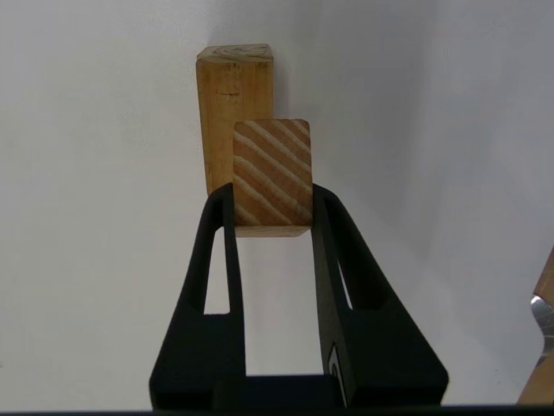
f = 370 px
### distance camera the table at x=17, y=202
(A) 22.2 centimeters (B) 42.2 centimeters
A

### What depth does the camera see the arched building blocks at x=225, y=116 at?
(A) 10.5 centimeters (B) 15.3 centimeters (C) 7.2 centimeters (D) 22.3 centimeters
B

### What depth would a depth sensor at the camera report for pixel x=109, y=63?
(A) 18.0 centimeters (B) 31.1 centimeters
A

### Depth reading at pixel x=234, y=326?
(A) 4.9 centimeters (B) 7.7 centimeters
B

### What's the range from the camera to pixel x=164, y=108?
(A) 19.1 centimeters (B) 55.9 centimeters (C) 95.7 centimeters (D) 32.7 centimeters
A

